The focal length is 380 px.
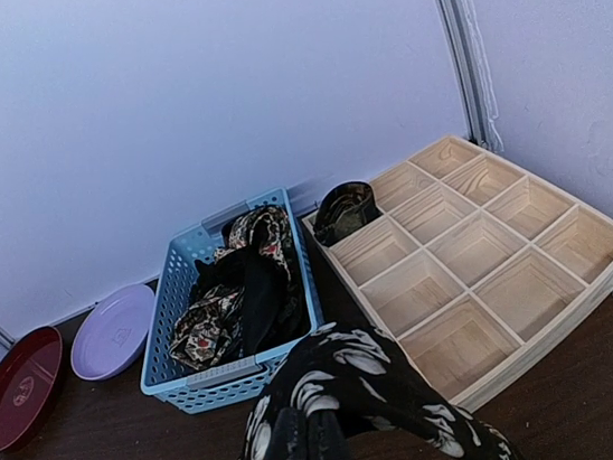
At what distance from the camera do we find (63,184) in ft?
1.88

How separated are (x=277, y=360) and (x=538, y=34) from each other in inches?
18.49

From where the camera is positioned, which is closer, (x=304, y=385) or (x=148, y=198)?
(x=304, y=385)

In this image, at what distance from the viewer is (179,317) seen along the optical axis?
19.62 inches

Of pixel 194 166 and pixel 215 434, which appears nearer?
pixel 215 434

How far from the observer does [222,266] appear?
0.52 meters

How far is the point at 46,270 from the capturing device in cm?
66.5

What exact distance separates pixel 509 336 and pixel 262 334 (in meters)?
0.24

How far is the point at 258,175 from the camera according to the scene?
621 mm

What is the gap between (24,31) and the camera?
0.42 m

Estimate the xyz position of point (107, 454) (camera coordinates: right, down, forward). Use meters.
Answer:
(-0.264, 0.303, 0.400)

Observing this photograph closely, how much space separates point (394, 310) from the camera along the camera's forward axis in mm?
418

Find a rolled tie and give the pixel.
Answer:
(345, 212)

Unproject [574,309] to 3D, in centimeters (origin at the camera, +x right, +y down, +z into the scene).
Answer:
(23.9, 7.2, 27.6)

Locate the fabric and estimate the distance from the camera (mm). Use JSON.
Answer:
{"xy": [370, 379], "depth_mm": 104}

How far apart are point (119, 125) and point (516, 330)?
60.8cm

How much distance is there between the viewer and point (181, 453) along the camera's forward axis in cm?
37.4

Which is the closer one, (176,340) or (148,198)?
(176,340)

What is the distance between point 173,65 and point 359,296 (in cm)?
41.5
